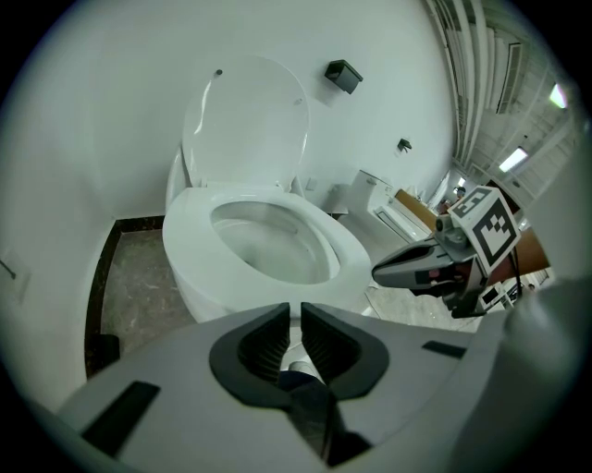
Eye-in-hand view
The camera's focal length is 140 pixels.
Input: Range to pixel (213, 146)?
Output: 30.4 centimetres
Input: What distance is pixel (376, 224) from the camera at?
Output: 88.7 centimetres
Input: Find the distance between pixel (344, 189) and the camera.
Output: 123.2 centimetres
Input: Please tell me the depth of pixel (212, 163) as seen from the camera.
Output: 32.4 centimetres
